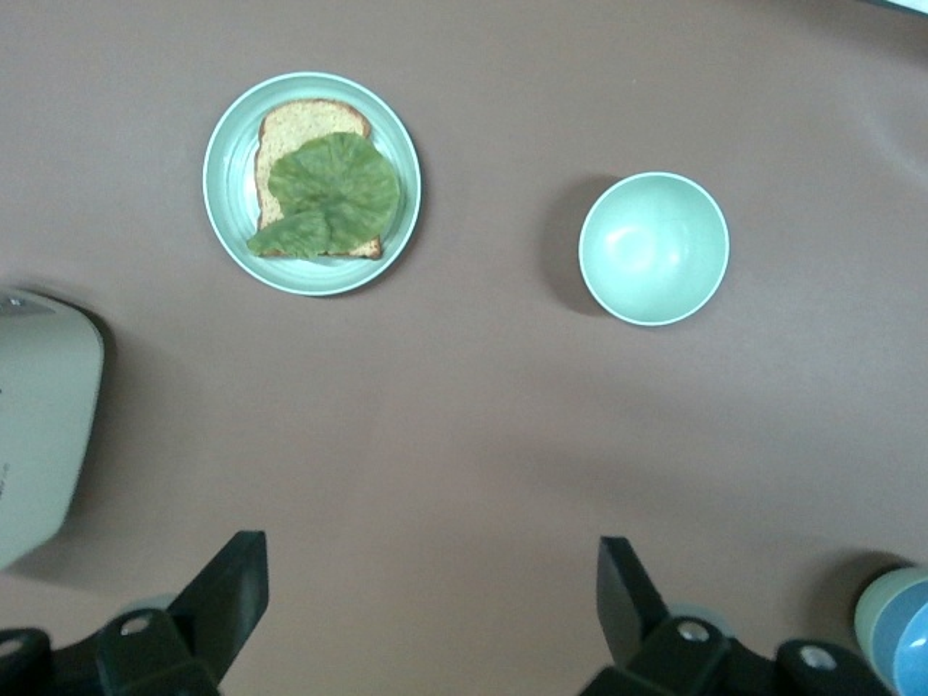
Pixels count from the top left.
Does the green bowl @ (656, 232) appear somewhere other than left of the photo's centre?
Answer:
yes
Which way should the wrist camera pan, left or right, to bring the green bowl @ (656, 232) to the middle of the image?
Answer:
right
